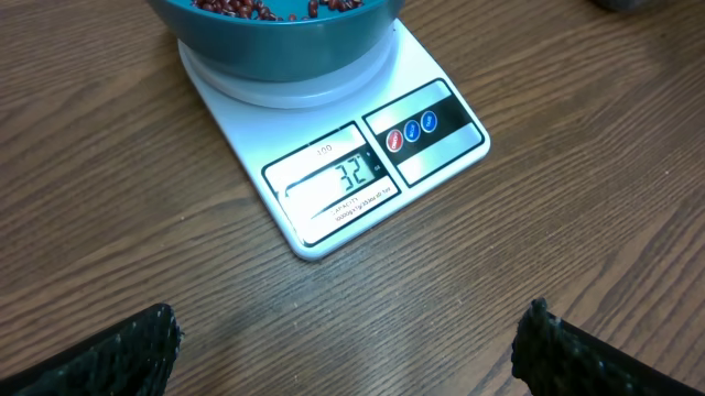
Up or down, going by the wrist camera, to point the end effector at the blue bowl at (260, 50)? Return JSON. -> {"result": "up"}
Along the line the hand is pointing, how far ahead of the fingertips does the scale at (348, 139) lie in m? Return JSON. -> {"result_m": 0.147}
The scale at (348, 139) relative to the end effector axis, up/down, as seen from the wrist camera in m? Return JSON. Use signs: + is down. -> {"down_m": -0.007}
